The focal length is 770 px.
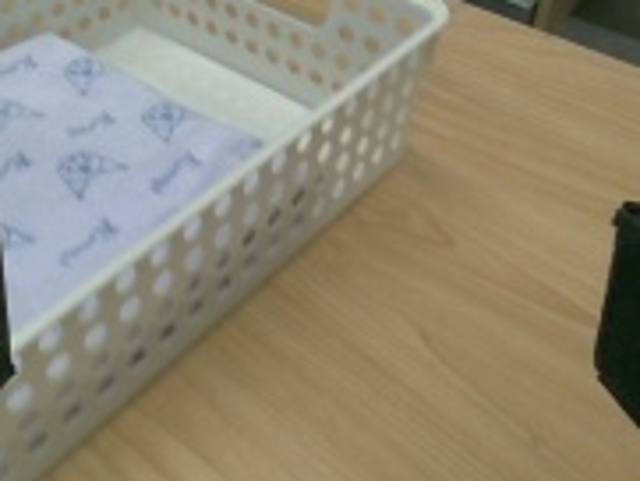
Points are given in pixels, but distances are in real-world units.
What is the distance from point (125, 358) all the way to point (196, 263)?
41 mm

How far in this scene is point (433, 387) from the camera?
0.976 feet

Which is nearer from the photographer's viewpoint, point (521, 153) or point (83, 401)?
point (83, 401)

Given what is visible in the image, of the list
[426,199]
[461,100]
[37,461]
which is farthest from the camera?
[461,100]

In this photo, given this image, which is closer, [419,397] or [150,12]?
[419,397]

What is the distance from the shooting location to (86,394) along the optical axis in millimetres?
254

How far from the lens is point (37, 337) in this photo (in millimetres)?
214

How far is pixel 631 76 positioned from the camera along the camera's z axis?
1.452 ft

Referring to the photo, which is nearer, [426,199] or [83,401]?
[83,401]

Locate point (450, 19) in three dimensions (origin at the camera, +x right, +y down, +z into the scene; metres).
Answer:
(0.079, -0.137, 0.477)

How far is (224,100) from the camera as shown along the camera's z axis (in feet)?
1.338

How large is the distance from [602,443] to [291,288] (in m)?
0.128

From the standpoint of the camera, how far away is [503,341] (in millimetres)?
315

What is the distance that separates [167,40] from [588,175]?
0.243m

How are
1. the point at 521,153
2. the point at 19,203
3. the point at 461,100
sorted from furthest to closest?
1. the point at 461,100
2. the point at 521,153
3. the point at 19,203

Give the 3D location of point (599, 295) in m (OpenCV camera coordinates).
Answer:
(0.114, 0.022, 0.333)

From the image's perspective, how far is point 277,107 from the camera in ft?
1.329

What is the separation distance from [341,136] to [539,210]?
110 millimetres

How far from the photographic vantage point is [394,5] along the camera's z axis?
13.46 inches

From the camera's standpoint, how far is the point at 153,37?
448mm

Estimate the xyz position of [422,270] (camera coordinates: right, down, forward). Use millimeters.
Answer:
(43, 12, 337)

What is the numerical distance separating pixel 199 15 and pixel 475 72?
0.520 feet

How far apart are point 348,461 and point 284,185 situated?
0.332 feet
